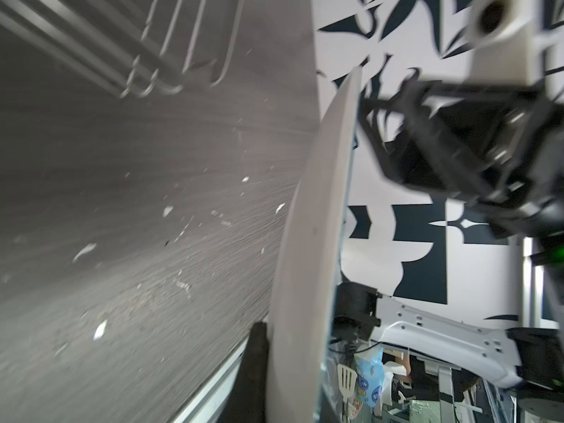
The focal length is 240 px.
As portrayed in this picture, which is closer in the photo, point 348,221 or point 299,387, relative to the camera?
point 299,387

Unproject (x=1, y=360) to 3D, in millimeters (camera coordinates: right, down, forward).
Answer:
(-169, 83, 141)

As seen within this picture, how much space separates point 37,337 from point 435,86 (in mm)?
289

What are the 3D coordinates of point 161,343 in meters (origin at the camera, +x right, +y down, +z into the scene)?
(-0.118, 0.121, 0.233)

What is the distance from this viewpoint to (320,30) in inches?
26.61

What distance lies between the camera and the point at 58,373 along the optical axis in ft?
0.540

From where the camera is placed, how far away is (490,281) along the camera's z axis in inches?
24.19

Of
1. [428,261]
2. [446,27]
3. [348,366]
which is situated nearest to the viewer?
[446,27]

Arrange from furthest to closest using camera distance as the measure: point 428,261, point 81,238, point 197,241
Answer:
1. point 428,261
2. point 197,241
3. point 81,238

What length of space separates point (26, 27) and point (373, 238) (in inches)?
29.57

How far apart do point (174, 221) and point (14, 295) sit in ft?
0.400

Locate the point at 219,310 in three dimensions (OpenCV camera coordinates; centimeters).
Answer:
(-8.0, 11.8, 30.4)

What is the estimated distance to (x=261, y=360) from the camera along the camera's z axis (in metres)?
0.073

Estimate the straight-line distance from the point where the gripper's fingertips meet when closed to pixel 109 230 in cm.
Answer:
17.2

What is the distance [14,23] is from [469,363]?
0.611 m

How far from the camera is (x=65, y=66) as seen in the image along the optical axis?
0.537ft

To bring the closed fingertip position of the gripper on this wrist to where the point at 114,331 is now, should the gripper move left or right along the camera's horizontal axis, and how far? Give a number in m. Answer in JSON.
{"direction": "left", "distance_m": 0.136}

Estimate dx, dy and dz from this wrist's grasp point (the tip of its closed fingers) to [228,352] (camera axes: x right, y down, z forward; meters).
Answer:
(-0.067, 0.127, 0.223)

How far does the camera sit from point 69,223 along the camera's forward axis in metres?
0.168

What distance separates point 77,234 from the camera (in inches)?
6.78

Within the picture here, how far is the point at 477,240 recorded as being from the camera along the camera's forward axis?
610 mm

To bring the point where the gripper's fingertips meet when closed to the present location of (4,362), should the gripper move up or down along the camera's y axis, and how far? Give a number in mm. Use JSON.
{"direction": "down", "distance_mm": 38}

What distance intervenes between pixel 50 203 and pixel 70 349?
99 mm

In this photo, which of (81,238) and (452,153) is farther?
(81,238)

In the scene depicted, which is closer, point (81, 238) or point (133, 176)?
point (81, 238)

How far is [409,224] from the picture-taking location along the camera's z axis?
672 mm

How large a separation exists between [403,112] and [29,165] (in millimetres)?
239
